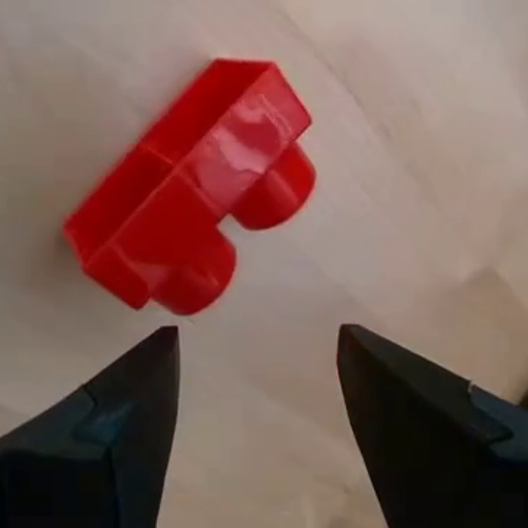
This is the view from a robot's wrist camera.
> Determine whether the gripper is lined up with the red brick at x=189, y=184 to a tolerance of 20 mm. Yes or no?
No.
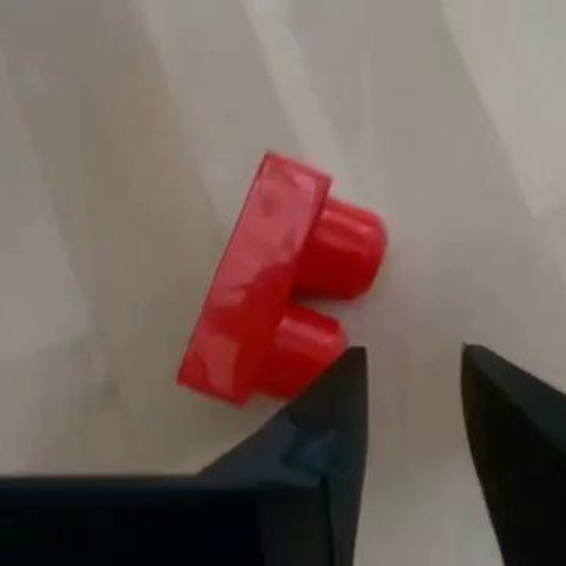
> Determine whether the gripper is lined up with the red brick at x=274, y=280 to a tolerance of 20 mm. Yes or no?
No.
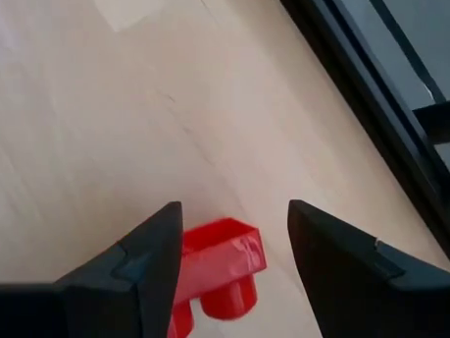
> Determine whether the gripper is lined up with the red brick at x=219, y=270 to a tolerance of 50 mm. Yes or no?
Yes.
